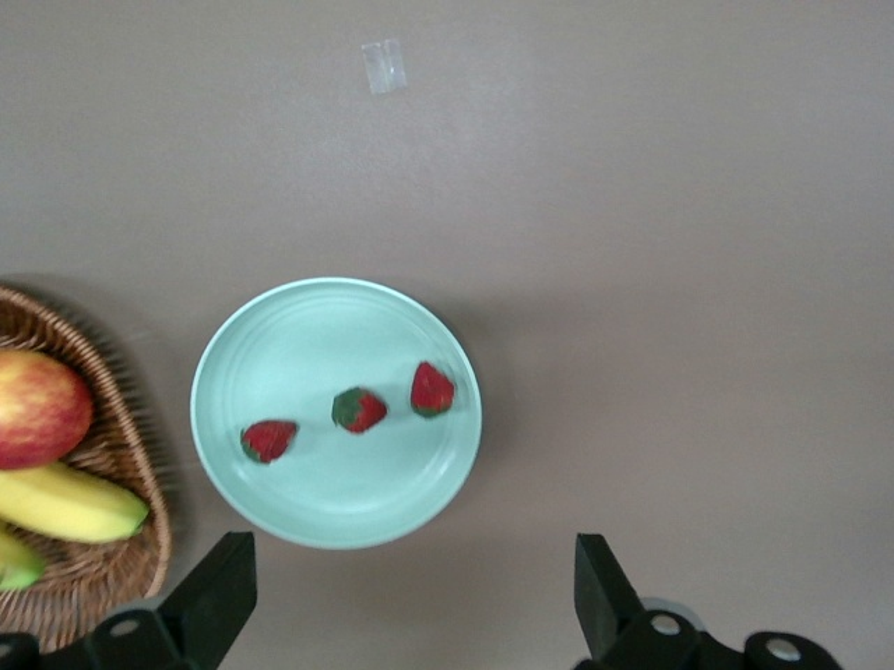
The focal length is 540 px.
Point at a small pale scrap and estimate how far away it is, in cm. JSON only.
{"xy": [383, 59], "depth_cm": 34.5}
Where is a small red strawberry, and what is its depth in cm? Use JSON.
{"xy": [358, 408], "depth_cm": 36.3}
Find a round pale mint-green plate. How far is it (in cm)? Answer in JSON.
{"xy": [314, 338], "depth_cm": 38.0}
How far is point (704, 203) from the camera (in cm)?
37.7
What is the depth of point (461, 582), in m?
0.436
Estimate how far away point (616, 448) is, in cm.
41.7
